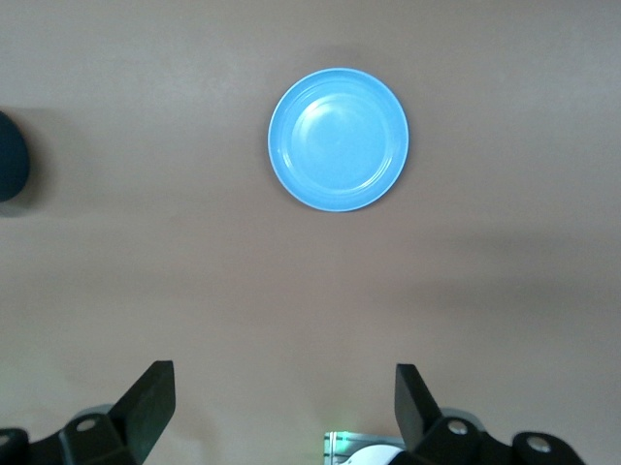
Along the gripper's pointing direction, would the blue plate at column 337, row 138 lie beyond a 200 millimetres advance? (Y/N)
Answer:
Y.
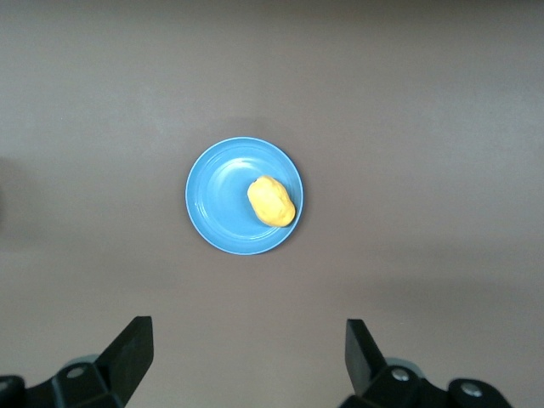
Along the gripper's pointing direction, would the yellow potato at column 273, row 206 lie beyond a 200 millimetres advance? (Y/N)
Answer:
Y.
